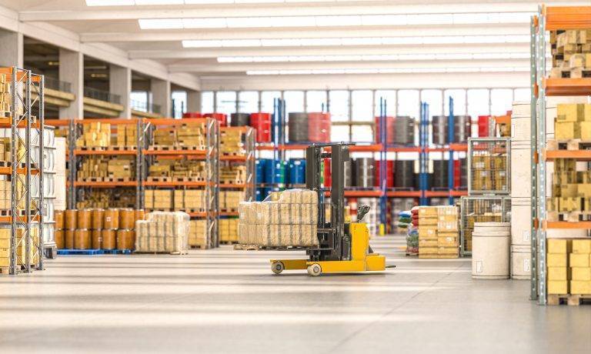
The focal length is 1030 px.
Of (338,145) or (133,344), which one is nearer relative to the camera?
(133,344)

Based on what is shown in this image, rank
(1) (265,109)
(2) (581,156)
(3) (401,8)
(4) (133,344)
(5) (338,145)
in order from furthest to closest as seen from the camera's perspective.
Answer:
(1) (265,109)
(3) (401,8)
(5) (338,145)
(2) (581,156)
(4) (133,344)

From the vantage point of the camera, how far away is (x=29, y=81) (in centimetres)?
1598

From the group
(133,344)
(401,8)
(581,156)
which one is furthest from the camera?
(401,8)

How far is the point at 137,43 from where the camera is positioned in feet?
120

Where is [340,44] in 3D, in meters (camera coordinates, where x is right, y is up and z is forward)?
(1.54, 4.55, 35.44)

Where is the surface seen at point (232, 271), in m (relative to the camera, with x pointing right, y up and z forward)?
(-1.06, -1.58, 17.31)

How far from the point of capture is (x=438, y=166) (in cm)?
3606

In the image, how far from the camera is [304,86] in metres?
45.1

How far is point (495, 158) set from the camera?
2070 centimetres

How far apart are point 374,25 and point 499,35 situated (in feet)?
13.9

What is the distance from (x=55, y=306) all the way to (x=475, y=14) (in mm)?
21082

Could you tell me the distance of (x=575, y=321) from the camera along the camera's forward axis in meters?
9.20

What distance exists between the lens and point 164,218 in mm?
23672

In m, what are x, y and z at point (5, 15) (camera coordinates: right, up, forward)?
(-8.10, 4.51, 28.89)

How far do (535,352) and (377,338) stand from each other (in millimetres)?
1353

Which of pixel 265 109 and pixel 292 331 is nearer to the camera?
pixel 292 331

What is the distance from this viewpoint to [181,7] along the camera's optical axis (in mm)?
28453

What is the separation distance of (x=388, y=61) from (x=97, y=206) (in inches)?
635

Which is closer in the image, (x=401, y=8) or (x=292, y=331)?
(x=292, y=331)

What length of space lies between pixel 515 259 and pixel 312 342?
7549 millimetres

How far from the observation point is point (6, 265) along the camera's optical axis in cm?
1602

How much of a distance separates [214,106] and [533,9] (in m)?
21.8
